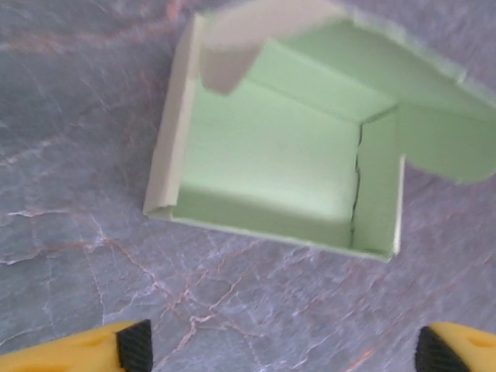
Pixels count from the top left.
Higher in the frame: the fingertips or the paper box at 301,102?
the paper box at 301,102

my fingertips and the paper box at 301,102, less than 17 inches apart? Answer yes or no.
yes

